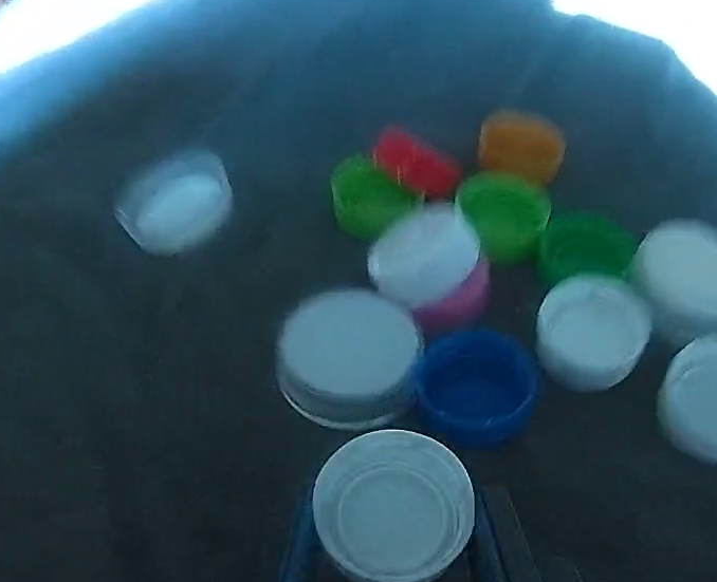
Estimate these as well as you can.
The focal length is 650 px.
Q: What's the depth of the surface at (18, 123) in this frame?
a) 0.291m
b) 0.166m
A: a
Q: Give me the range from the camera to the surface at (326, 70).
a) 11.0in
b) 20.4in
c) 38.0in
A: a
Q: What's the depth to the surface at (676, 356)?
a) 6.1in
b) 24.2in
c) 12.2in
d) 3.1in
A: a
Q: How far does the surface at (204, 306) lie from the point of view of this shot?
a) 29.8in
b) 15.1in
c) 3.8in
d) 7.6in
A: d
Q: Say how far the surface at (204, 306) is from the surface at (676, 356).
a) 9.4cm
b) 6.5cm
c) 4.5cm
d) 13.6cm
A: d
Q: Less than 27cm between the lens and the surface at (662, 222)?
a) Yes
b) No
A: a
